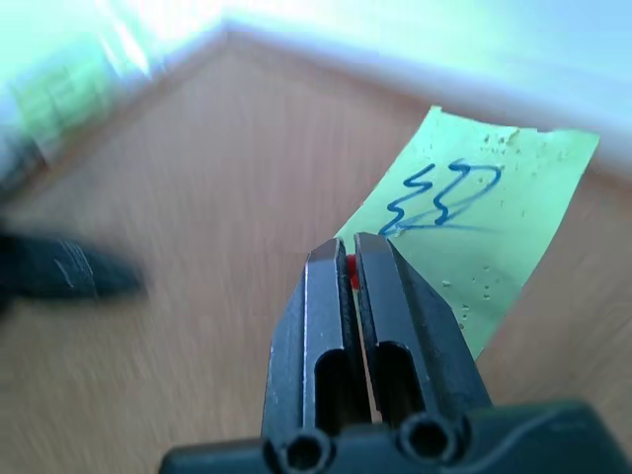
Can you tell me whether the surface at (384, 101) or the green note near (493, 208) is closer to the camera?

the green note near (493, 208)

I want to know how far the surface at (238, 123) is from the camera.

23.2 cm

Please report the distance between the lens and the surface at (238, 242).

18.8 cm

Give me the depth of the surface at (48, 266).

18.4 cm

